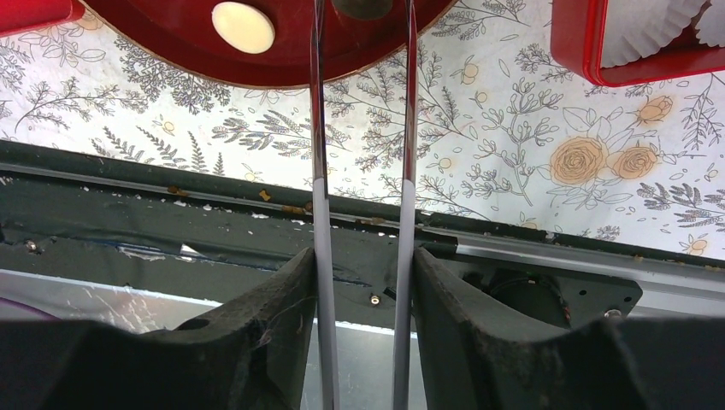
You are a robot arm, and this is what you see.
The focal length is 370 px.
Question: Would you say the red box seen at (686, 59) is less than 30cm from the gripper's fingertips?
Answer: yes

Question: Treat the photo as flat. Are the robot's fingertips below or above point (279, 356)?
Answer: above

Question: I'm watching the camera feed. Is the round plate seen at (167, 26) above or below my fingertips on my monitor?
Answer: above

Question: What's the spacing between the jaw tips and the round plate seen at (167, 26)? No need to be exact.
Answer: ~22cm

